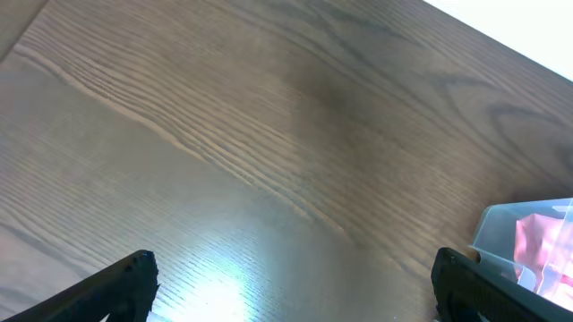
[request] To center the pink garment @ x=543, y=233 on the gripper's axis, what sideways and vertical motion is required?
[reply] Move the gripper 286 millimeters right and 140 millimeters down.
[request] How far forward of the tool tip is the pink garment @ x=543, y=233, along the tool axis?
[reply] Something like 182 millimeters.
